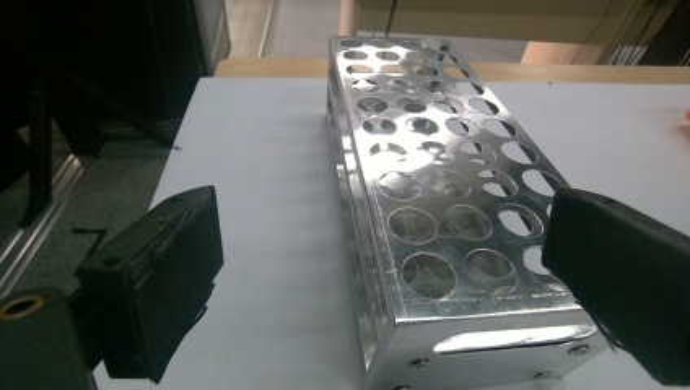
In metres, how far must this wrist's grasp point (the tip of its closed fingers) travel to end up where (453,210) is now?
0.053

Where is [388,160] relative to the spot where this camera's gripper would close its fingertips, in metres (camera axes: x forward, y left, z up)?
(0.061, -0.011, 0.019)

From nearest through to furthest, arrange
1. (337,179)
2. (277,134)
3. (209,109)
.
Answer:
(337,179) → (277,134) → (209,109)

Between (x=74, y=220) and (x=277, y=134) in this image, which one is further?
(x=74, y=220)

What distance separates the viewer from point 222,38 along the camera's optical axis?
1741mm

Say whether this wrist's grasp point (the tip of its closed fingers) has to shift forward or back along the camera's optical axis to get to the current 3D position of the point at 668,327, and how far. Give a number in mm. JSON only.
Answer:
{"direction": "back", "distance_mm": 47}

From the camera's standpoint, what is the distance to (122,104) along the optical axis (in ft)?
4.046

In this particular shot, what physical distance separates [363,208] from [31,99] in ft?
4.250

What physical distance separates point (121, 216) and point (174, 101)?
48.1 cm

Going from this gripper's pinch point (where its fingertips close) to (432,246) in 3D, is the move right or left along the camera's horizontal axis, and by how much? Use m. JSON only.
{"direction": "right", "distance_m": 0.024}

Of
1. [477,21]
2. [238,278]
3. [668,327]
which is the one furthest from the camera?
[477,21]

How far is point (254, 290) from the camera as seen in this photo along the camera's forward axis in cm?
20.0

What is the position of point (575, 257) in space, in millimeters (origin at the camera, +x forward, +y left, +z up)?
(86, -56, -15)

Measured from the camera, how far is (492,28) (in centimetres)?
146.5

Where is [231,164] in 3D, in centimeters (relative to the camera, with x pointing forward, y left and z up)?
(27.5, 8.8, 2.4)

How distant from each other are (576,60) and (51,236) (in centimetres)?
213.8

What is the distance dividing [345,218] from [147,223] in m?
0.155

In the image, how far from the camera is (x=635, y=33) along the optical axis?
4.839 feet

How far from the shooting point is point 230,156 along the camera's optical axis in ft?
0.927

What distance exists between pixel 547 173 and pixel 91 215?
4.233 ft

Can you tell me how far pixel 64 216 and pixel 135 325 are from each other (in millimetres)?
1324

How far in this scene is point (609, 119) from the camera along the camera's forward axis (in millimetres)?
369

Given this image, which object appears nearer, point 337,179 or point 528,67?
point 337,179

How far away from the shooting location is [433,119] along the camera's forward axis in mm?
202

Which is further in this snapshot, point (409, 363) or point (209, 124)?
point (209, 124)

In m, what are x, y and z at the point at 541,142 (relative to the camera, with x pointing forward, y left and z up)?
(0.330, -0.184, 0.050)

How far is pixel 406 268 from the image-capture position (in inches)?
5.05
